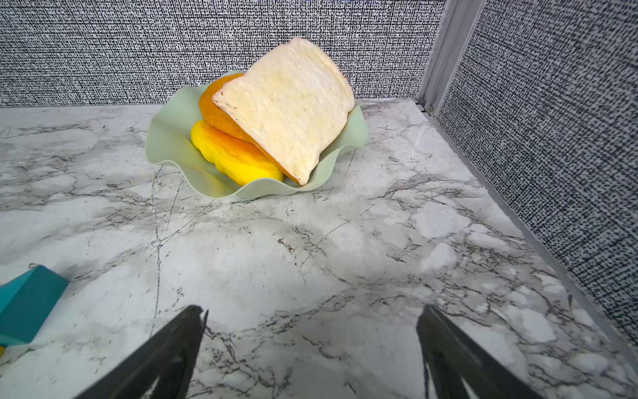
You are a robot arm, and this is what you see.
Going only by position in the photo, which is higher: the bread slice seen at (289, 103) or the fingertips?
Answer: The bread slice seen at (289, 103).
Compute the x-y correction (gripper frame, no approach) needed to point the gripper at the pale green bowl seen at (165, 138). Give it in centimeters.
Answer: Left: 14.5 cm / up: 3.5 cm.
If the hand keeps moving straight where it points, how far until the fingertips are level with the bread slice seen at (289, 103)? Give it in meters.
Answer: About 0.157 m.
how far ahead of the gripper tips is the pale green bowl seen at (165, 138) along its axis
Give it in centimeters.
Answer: About 15.5 cm.
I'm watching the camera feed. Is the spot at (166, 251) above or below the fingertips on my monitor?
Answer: Above.
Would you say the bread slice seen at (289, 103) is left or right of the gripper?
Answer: Left.
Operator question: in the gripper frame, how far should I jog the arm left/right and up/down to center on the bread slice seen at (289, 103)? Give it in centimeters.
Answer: Left: 2.2 cm / up: 6.5 cm.
